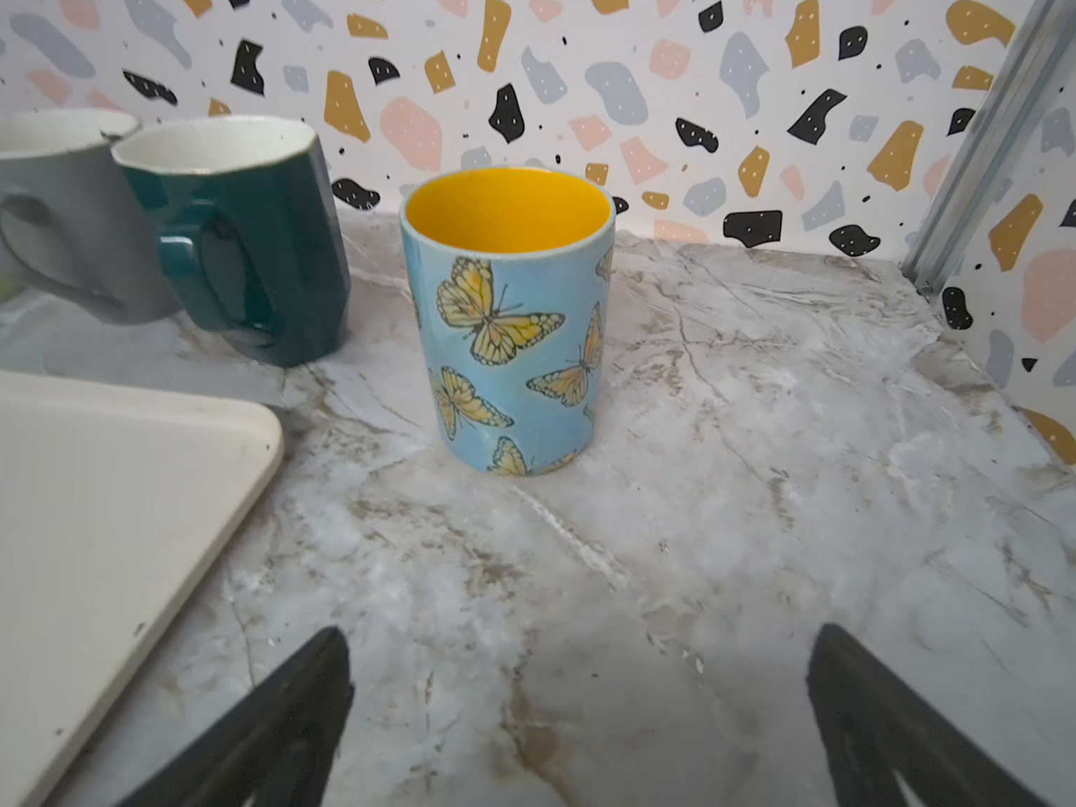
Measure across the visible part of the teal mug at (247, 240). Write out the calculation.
True span ≈ 8.6 cm
Opposite edges: (159, 259), (337, 221)
Span in pixels = √((337 − 159)² + (259 − 221)²) = 182 px
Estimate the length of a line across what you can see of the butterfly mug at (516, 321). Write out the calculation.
True span ≈ 7.5 cm
Opposite edges: (418, 321), (604, 321)
Span in pixels = 604 − 418 = 186 px
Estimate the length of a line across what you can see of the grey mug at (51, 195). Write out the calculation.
True span ≈ 11.1 cm
Opposite edges: (34, 112), (74, 303)
Span in pixels = √((74 − 34)² + (303 − 112)²) = 195 px
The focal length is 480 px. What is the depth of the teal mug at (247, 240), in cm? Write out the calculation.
Depth = focal length × true span ÷ span in pixels = 480 × 8.6 ÷ 182 = 22.7 cm
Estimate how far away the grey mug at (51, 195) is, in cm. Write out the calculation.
Depth = focal length × true span ÷ span in pixels = 480 × 11.1 ÷ 195 = 27.3 cm
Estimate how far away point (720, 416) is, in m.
0.275
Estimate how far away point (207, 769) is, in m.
0.062
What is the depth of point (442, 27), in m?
0.394
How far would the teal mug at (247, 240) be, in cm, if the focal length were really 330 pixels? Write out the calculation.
Depth = focal length × true span ÷ span in pixels = 330 × 8.6 ÷ 182 = 15.6 cm
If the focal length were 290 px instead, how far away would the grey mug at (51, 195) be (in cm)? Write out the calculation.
Depth = focal length × true span ÷ span in pixels = 290 × 11.1 ÷ 195 = 16.5 cm
